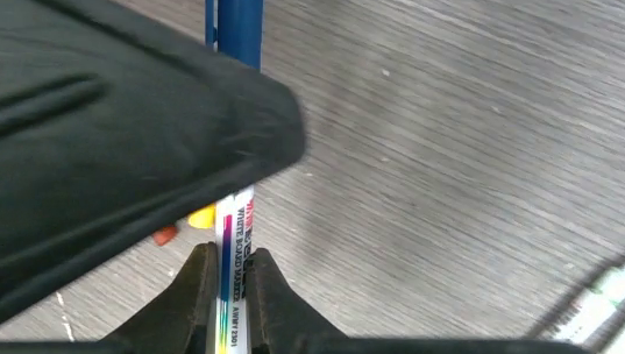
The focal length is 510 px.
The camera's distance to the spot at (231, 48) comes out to 4.8 inches.
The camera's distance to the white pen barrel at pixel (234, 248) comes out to 5.0 inches.
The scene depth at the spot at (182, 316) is 3.4 inches.
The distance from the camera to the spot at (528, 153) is 8.1 inches.
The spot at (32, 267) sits 2.7 inches from the camera.
